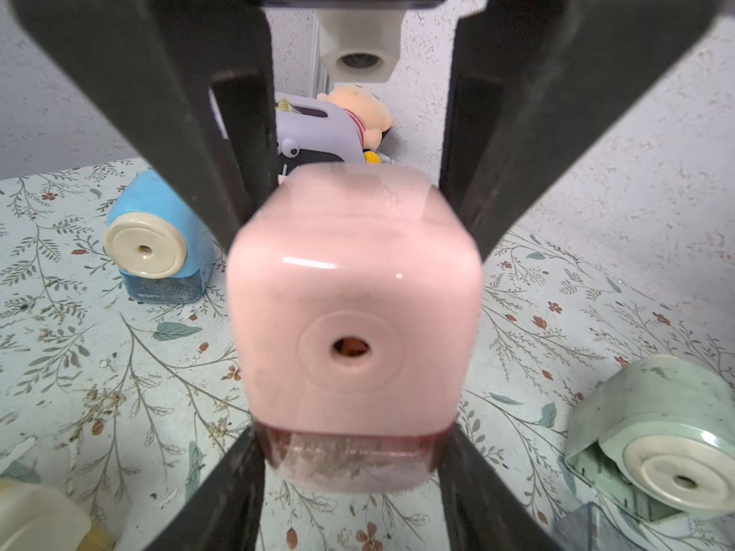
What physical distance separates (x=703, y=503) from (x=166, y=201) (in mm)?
358

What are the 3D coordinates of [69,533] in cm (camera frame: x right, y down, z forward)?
(-11.0, 8.9, 10.9)

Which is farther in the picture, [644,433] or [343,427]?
[644,433]

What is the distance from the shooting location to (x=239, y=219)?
67 millimetres

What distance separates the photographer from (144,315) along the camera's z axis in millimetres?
237

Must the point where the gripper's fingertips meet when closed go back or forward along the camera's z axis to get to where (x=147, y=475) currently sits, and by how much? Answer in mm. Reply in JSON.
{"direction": "forward", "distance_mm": 72}

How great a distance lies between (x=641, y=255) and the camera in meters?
0.45

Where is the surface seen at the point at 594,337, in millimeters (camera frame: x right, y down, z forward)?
(239, 61, 340)

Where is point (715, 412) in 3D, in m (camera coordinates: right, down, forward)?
(0.183, 0.067, 0.173)

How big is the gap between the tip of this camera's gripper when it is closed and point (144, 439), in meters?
0.16

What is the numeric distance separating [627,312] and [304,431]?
45.3cm

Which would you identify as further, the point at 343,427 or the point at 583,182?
the point at 583,182

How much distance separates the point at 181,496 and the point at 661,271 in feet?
1.94

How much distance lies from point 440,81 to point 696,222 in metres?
0.40

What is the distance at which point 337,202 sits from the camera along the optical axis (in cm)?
7.0

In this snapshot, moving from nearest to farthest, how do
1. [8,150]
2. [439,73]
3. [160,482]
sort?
[160,482], [8,150], [439,73]

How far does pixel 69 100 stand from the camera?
368 mm

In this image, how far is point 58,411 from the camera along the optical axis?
17.8cm

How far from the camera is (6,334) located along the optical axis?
0.662 feet

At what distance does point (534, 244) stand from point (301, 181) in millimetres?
455

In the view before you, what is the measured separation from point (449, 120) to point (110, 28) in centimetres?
8.1

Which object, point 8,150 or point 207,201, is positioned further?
point 8,150

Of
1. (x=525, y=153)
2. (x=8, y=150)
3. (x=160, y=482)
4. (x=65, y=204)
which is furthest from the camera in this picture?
(x=8, y=150)

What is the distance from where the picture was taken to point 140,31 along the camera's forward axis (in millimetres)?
41

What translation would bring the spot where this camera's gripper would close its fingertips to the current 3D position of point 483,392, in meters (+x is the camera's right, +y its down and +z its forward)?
(0.099, 0.041, 0.165)

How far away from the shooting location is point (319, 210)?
6.7 cm

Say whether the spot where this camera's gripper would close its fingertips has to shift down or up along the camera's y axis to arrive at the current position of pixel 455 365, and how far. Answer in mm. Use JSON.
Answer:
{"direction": "up", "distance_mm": 32}
